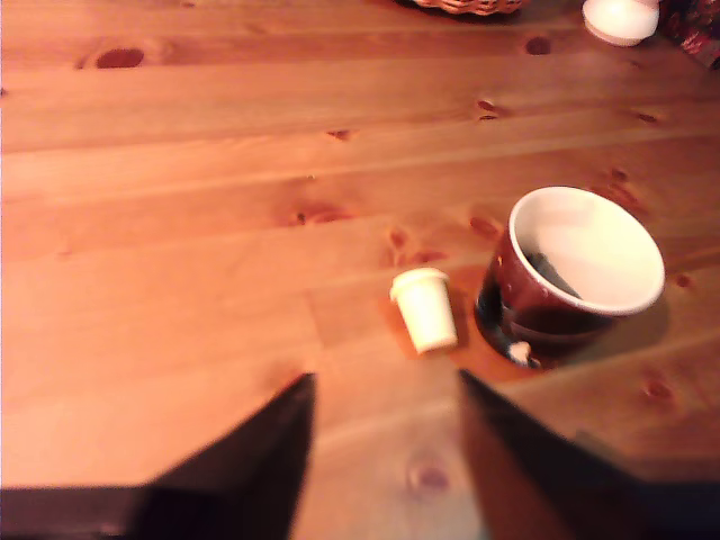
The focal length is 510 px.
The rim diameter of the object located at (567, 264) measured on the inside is 7.6 cm.
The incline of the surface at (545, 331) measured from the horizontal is 85°.
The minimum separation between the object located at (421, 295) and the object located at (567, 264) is 1.9 cm.
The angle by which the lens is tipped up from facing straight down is 37°.
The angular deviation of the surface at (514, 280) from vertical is 6°.
